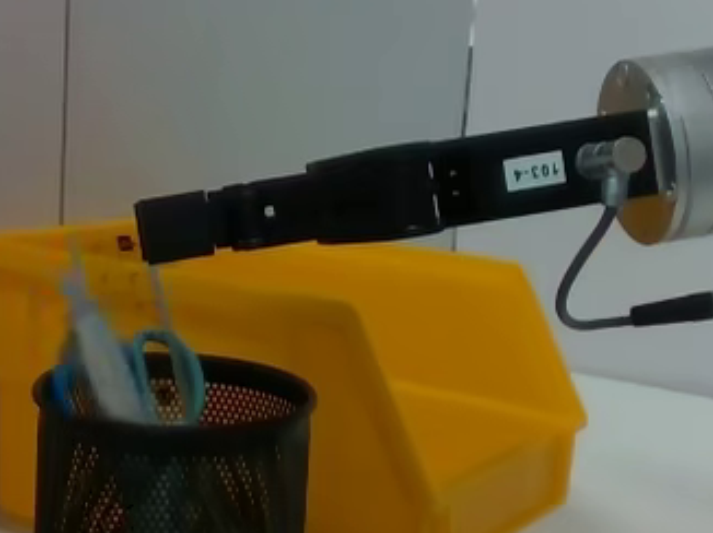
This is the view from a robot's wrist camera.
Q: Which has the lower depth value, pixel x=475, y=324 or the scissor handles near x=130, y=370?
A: The scissor handles near x=130, y=370.
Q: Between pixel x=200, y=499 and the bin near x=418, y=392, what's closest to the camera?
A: The closer one is pixel x=200, y=499.
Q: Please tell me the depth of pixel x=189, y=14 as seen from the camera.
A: Close to 63.8 cm.
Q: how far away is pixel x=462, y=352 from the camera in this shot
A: Estimated at 57.0 cm.
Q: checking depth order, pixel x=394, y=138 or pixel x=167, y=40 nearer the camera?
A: Pixel x=167, y=40 sits closer.
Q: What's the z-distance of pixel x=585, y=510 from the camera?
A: About 63.0 cm from the camera.
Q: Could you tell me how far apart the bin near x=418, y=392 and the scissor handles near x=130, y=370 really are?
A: approx 20.7 cm
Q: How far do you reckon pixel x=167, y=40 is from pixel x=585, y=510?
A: Approximately 29.5 cm.
